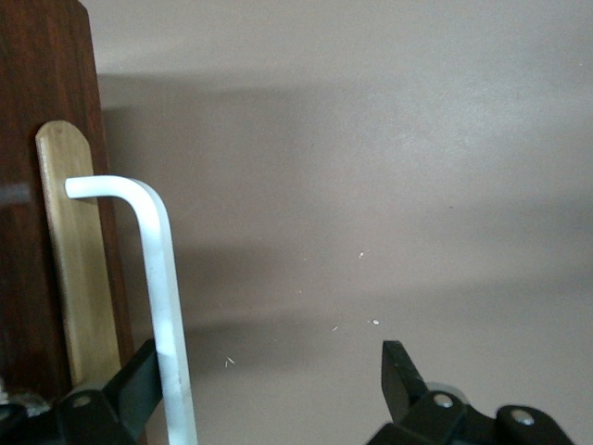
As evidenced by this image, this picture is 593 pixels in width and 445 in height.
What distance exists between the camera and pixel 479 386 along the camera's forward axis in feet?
0.944

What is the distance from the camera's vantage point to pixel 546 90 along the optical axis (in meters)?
0.264

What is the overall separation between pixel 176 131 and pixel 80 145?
137 millimetres

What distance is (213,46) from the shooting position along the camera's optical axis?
269mm

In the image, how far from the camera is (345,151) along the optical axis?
10.77 inches

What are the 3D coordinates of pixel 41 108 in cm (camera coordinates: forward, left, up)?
(13.6, 9.9, 4.5)

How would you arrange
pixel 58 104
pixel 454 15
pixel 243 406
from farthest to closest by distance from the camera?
pixel 243 406
pixel 454 15
pixel 58 104

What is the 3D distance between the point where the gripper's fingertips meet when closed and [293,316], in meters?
0.124

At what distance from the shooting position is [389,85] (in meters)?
0.268

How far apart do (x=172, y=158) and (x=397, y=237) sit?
185 millimetres

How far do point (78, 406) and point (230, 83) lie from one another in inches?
9.17

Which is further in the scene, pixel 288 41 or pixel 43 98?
pixel 288 41

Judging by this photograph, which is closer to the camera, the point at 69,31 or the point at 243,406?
the point at 69,31

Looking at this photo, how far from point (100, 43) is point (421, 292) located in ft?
1.027

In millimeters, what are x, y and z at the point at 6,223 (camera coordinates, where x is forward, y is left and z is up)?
(119, 98, 1)

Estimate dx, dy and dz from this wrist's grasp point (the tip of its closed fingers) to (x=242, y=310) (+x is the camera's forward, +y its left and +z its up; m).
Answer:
(0.124, 0.035, -0.005)

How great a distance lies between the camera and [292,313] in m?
0.287

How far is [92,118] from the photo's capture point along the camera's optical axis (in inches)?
6.25

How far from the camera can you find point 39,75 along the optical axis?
0.450 ft

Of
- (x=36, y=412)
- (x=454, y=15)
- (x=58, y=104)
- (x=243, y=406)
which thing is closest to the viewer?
(x=36, y=412)

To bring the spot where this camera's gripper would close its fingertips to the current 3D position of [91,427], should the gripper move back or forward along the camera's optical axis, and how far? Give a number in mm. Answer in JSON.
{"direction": "back", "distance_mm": 72}

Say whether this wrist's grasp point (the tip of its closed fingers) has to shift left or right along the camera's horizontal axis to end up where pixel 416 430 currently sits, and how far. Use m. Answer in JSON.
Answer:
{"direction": "right", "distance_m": 0.040}

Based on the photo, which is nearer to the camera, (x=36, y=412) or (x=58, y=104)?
(x=36, y=412)

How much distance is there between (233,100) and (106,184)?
0.528ft

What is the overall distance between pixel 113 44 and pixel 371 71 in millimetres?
196

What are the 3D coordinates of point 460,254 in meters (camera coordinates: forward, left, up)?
(0.278, -0.126, -0.022)

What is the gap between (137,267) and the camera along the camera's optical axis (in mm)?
286
